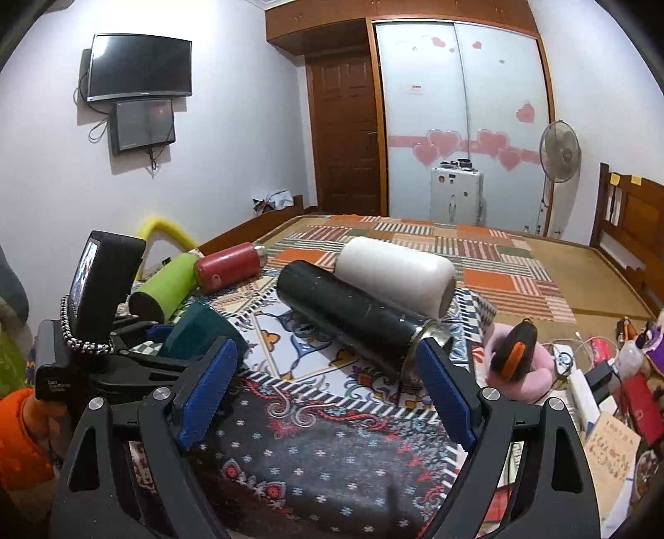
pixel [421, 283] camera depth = 23.9 cm
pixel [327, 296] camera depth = 25.4 cm
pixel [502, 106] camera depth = 132.8 cm
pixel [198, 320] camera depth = 18.9 cm
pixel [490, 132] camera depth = 148.6 cm
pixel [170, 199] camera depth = 129.3 cm
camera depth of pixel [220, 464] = 14.3 cm
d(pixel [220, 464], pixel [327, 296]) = 18.5 cm
